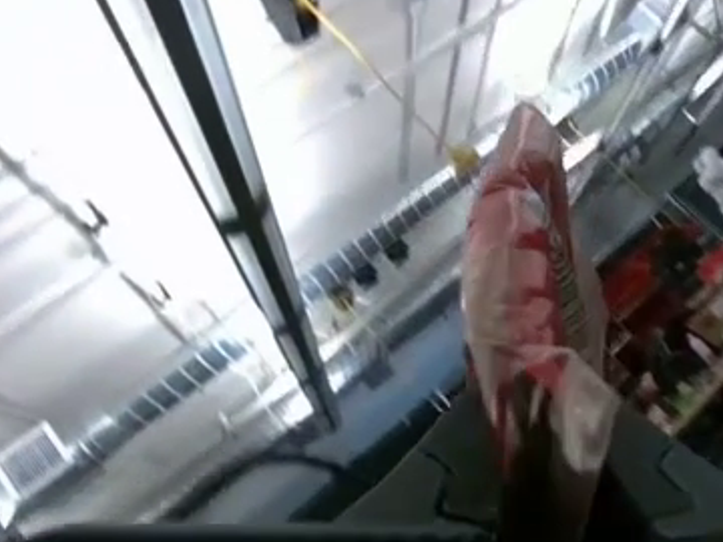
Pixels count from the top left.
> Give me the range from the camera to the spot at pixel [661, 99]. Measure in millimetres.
Somewhere near 5029mm.
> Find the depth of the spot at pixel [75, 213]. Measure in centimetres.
I'd say 308.5cm.
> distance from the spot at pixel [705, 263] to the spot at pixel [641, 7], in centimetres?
It comes to 238.2cm.
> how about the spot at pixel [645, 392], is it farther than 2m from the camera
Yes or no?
Yes.
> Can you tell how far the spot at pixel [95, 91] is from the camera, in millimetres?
Its depth is about 2670mm.
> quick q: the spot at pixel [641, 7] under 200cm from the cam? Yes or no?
No.
